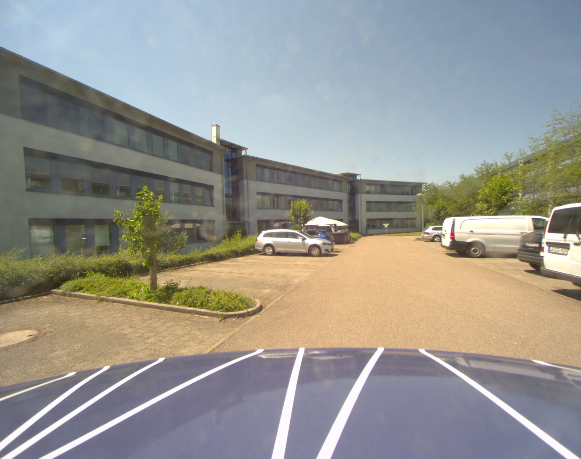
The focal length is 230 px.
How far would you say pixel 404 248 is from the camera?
16.3 m

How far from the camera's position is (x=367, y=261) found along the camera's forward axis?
1100 cm

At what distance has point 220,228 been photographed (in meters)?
23.1

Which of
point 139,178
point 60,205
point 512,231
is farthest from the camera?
point 139,178

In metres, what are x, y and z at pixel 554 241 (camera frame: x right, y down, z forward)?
(5.38, 0.24, 4.45)

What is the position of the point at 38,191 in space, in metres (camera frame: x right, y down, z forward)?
(-11.97, -1.81, 11.80)

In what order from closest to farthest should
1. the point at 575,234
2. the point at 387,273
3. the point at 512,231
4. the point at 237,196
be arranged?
the point at 575,234 < the point at 387,273 < the point at 512,231 < the point at 237,196

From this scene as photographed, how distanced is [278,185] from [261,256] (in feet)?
55.7

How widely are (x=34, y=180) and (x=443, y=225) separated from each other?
20.1m

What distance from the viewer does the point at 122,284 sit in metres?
6.95

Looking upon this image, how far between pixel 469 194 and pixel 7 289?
41.4 meters

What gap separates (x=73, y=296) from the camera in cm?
549

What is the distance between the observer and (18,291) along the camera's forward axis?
17.7 ft

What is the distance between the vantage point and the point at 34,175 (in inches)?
458

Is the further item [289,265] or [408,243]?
[408,243]

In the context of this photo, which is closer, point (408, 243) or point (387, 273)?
point (387, 273)

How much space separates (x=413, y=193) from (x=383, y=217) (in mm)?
9003

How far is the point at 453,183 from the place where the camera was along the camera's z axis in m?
35.8

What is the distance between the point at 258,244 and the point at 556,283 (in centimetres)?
1148

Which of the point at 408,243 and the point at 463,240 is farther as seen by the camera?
the point at 408,243

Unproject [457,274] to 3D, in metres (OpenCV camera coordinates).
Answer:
(5.57, 1.50, 7.44)

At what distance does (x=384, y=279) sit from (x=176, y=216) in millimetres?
16523

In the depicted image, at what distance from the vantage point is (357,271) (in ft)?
28.0
